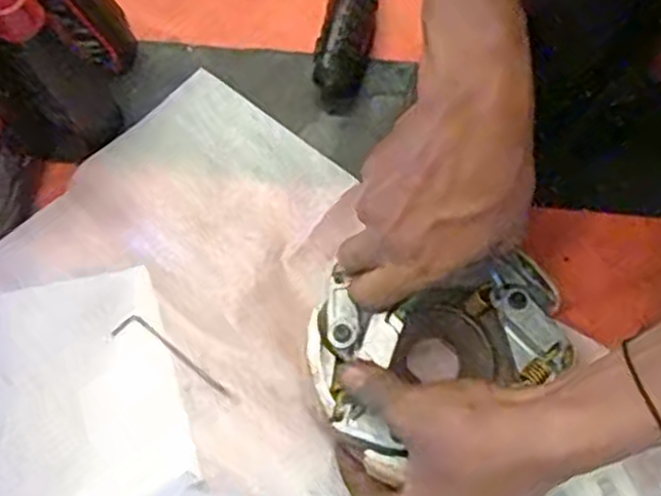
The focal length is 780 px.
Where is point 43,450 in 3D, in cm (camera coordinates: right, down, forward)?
(-14.9, 10.4, 41.9)

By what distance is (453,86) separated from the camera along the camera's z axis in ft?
1.149

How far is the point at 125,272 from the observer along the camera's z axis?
470 mm

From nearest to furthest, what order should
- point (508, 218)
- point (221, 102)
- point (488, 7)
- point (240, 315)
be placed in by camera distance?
point (488, 7) < point (508, 218) < point (240, 315) < point (221, 102)

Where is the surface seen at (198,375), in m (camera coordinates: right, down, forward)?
(-0.074, 0.071, 0.450)

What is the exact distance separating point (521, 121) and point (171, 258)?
230mm

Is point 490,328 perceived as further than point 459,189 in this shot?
Yes

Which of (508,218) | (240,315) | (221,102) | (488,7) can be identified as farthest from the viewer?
(221,102)

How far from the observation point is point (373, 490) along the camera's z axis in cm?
40.4

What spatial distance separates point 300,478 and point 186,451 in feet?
0.207

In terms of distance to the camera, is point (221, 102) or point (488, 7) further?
point (221, 102)

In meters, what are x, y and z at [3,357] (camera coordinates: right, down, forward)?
(-0.175, 0.058, 0.430)

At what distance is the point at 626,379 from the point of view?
30.8 centimetres

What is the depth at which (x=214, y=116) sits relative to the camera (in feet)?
1.692

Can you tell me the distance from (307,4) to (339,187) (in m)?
0.148

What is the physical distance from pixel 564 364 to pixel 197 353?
0.203 meters

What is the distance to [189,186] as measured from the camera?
0.495 meters

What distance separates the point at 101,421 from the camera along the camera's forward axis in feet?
1.419

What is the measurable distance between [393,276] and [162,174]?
0.607 ft

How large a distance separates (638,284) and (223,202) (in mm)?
256

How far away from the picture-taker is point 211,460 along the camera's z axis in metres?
0.430

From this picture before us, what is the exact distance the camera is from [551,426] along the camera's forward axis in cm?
31.4
